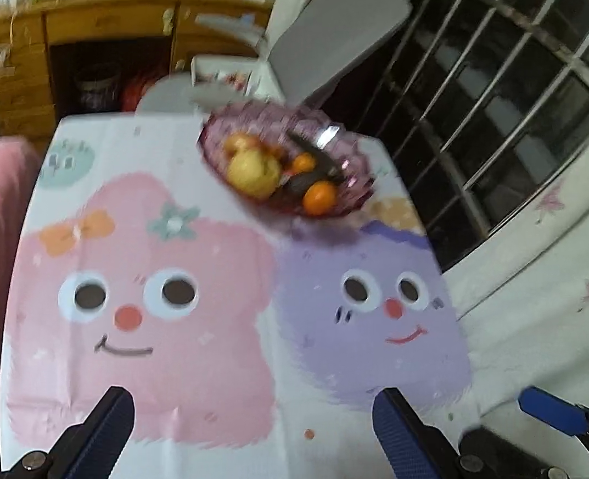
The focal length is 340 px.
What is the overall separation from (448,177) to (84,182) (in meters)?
0.70

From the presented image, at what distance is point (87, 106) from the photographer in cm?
130.0

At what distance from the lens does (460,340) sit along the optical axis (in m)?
0.49

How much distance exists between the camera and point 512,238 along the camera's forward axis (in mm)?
404

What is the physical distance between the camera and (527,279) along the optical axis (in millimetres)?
398

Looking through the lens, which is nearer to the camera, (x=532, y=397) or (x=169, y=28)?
(x=532, y=397)

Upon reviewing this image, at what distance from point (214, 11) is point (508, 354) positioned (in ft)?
4.17

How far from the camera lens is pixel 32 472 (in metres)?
0.05

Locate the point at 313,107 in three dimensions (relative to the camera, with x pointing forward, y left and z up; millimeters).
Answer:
(777, -52, 321)

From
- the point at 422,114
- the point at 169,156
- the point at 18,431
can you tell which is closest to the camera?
the point at 18,431

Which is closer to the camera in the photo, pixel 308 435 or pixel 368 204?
pixel 308 435

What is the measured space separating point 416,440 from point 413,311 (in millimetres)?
440

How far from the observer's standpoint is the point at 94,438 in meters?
0.07

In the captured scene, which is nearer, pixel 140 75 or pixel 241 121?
pixel 241 121

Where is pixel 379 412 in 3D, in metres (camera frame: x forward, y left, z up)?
(0.104, -0.031, -0.058)

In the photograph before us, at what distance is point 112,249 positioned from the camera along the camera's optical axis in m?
0.39

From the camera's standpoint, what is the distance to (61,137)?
1.559ft

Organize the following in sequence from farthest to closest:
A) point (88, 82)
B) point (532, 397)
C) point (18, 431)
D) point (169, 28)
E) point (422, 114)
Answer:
point (88, 82) > point (169, 28) > point (422, 114) > point (18, 431) > point (532, 397)

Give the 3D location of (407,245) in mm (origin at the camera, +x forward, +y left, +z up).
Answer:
(567, -196, -5)

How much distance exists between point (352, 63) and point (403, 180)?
33.7cm

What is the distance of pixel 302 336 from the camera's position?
407 millimetres

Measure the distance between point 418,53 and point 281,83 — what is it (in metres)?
0.40

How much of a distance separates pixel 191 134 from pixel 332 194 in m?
0.29
